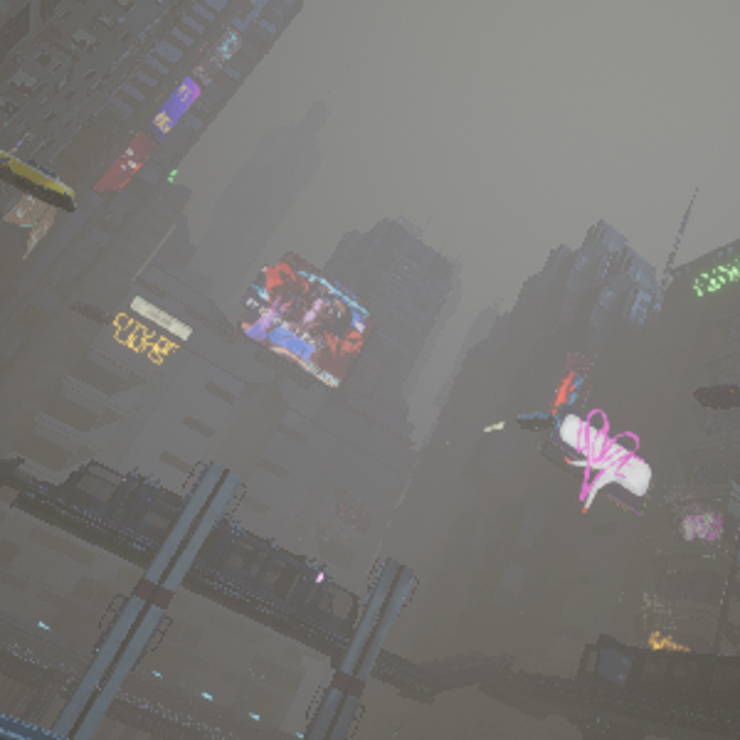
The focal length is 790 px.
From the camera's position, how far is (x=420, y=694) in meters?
58.3

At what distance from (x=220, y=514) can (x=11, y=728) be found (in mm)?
26329

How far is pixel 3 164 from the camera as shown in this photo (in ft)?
135

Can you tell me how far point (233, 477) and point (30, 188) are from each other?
21874 mm

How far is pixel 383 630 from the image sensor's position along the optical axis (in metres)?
56.2

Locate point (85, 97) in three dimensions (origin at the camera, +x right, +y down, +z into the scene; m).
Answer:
(-26.10, -26.32, 80.74)

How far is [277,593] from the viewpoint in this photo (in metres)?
60.4

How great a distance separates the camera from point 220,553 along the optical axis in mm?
54602

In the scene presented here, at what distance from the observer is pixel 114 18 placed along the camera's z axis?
83472 millimetres

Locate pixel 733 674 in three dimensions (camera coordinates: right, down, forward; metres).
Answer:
(27.54, 22.80, 56.03)

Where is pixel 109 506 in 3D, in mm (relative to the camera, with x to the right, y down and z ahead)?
(-15247, 8315, 52888)

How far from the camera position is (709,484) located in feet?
247

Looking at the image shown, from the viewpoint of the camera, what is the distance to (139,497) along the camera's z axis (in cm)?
5357

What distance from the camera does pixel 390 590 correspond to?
56825 millimetres
